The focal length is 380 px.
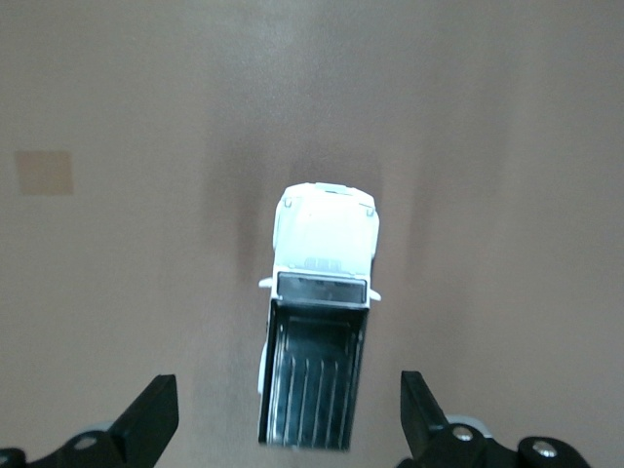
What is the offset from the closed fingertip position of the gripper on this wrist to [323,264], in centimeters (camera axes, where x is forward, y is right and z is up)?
(1.0, 1.4, 5.0)

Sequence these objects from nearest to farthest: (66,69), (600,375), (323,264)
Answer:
(323,264), (66,69), (600,375)

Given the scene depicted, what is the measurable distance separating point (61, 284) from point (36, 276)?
15 mm

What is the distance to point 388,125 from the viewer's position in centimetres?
19.8

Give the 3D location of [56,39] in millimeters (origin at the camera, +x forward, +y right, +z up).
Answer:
(192, -133, 102)

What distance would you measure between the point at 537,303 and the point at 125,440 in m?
0.21

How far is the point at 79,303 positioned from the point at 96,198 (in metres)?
0.06

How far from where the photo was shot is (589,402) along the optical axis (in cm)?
22.0

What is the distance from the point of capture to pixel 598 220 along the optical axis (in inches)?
8.08

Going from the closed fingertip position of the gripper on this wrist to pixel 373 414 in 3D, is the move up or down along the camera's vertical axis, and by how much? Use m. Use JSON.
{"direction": "down", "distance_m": 0.042}

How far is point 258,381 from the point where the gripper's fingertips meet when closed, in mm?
63

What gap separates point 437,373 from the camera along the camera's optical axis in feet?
0.71

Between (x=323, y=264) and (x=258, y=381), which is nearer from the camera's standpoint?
(x=323, y=264)

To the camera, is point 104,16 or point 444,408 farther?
point 444,408

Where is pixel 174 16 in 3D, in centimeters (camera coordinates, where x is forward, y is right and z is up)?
(19.1, -7.2, 11.3)

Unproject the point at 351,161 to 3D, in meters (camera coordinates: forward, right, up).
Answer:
(0.201, 0.019, 0.041)

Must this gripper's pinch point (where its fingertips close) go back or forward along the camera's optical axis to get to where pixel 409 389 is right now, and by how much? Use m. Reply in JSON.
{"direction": "back", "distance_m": 0.031}

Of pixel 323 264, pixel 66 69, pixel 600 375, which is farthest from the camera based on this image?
pixel 600 375

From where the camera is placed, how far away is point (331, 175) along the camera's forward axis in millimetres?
202

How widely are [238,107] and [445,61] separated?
11.0cm

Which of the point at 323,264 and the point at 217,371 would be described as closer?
the point at 323,264

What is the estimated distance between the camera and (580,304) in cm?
21.2

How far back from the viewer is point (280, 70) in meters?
0.19

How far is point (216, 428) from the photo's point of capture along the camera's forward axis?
22.3 cm

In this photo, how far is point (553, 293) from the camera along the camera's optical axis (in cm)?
21.1

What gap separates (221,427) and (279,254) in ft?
0.39

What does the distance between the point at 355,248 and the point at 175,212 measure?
0.10 m
